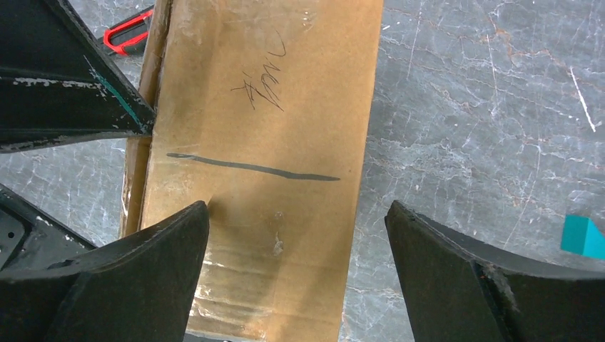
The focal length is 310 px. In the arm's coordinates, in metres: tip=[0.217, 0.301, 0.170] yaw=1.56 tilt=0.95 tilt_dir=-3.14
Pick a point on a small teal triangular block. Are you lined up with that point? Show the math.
Small teal triangular block: pixel (583, 241)
Spot straight below the gripper: (297, 206)
Error right in the picture ≈ 0.259 m
Error up in the picture ≈ -0.038 m
Picture right, in the arm's axes = (cos(yaw), sin(yaw)) = (cos(1.56), sin(1.56)) = (0.011, 1.000)
Picture up, in the arm's axes = (-sin(yaw), cos(yaw)) = (-1.000, 0.011)
Move = error right * picture right + error up * picture up = 0.259 * (0.011, 1.000) + (-0.038) * (-1.000, 0.011) = (0.041, 0.259) m
New position = tip + move = (0.217, 0.301) + (0.041, 0.259) = (0.258, 0.560) m
Distance to move = sqrt(0.041^2 + 0.259^2) = 0.262 m
Lined up (within 0.02 m)? 0.262 >= 0.02, so no
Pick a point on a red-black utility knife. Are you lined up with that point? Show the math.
Red-black utility knife: pixel (123, 40)
Spot straight below the gripper: (297, 206)
Error right in the picture ≈ -0.178 m
Error up in the picture ≈ 0.155 m
Picture right, in the arm's axes = (cos(yaw), sin(yaw)) = (cos(1.56), sin(1.56)) = (0.011, 1.000)
Picture up, in the arm's axes = (-sin(yaw), cos(yaw)) = (-1.000, 0.011)
Move = error right * picture right + error up * picture up = -0.178 * (0.011, 1.000) + 0.155 * (-1.000, 0.011) = (-0.157, -0.176) m
New position = tip + move = (0.217, 0.301) + (-0.157, -0.176) = (0.060, 0.125) m
Distance to move = sqrt((-0.157)^2 + (-0.176)^2) = 0.236 m
Lined up (within 0.02 m)? 0.236 >= 0.02, so no
